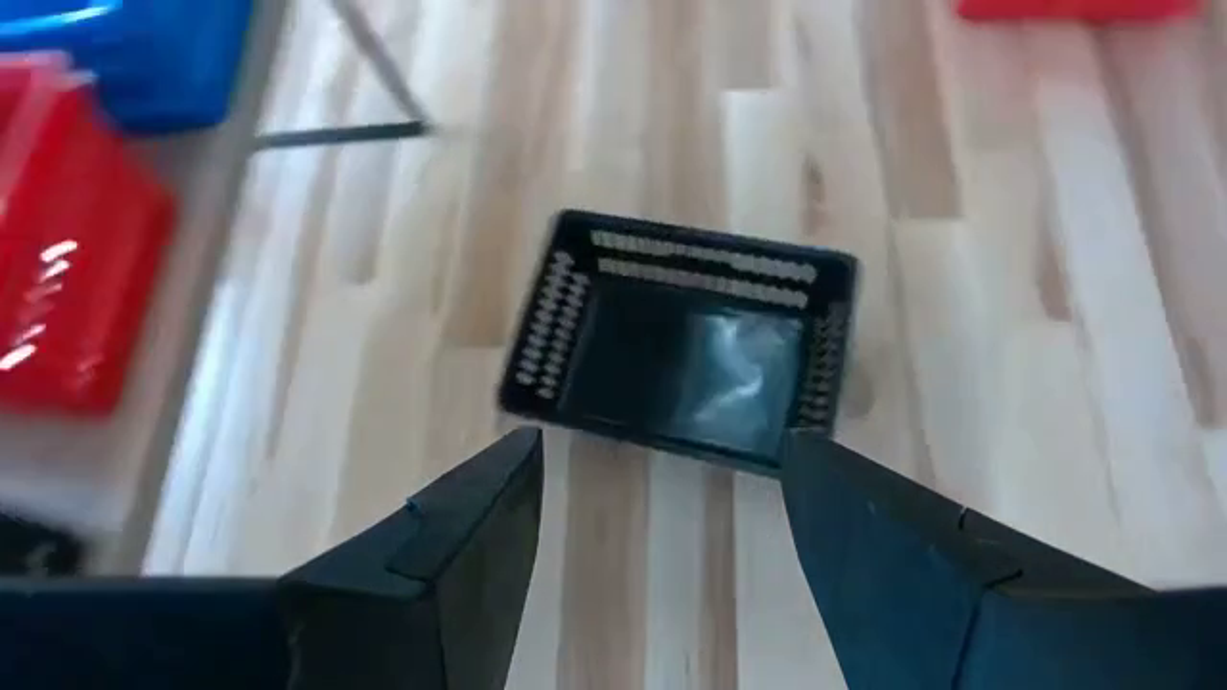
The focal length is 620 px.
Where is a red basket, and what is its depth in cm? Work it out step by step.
Position in the image: (87, 219)
Edge pixels: (87, 81), (87, 413)
Span in the image = 413 - 81 = 332 px
Physical span ≈ 12.2 cm
Distance = focal length × physical span / span in the image = 620 × 12.2 / 332 = 22.8 cm
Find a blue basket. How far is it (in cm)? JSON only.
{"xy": [160, 46], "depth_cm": 24.0}
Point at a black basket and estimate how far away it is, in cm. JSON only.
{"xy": [679, 353], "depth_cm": 35.0}
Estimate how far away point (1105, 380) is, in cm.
31.2
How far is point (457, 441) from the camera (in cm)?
35.5
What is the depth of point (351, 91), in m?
0.458
